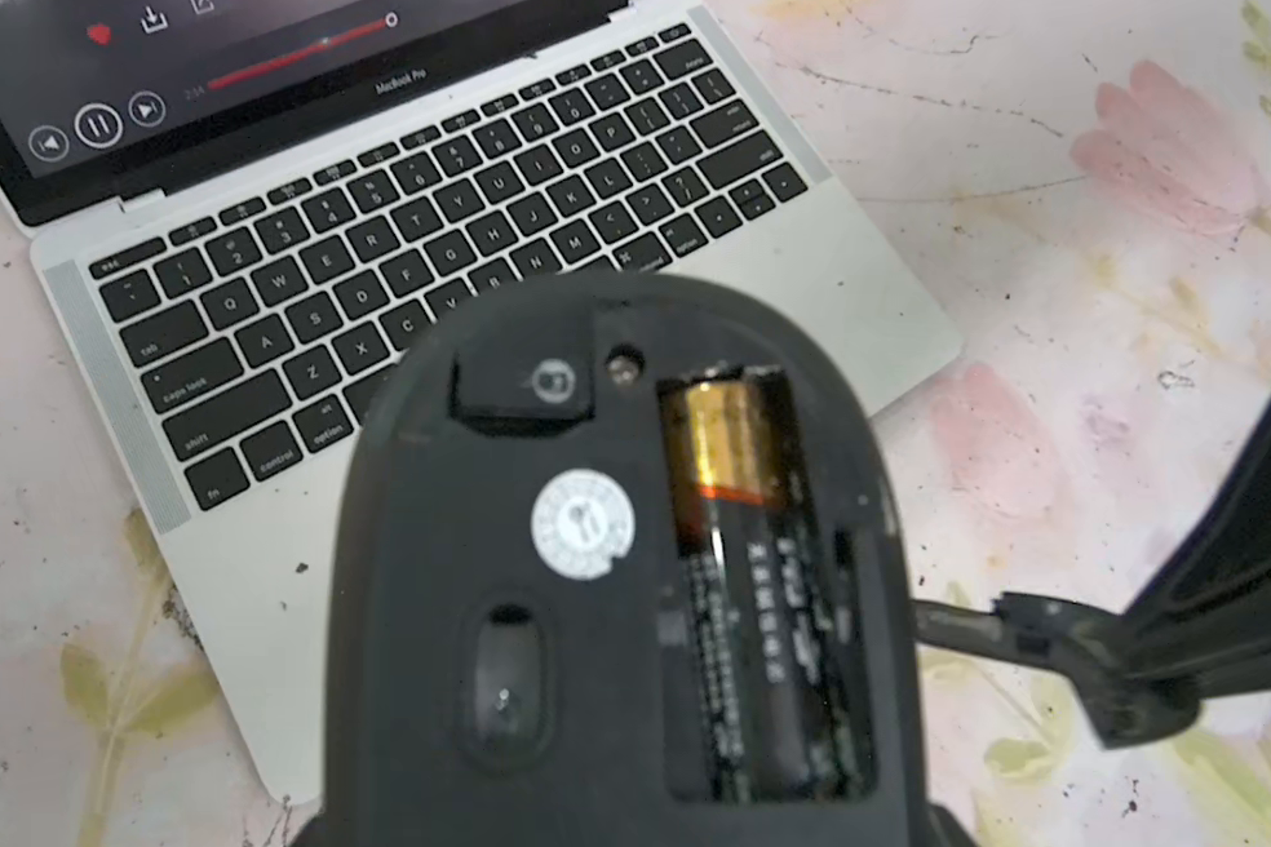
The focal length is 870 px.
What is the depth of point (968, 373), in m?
0.378
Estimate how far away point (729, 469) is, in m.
0.088
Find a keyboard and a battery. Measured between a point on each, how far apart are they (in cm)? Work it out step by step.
Keyboard: at (264, 310), depth ≈ 32.3 cm
Battery: at (762, 622), depth ≈ 8.3 cm
Difference across the image ≈ 15.2 cm
Depth difference = 32.3 − 8.3 = 24.0 cm
Distance = √(difference across the image² + depth difference²) = √(15.2² + 24.0²) = 28.4 cm
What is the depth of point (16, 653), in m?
0.271
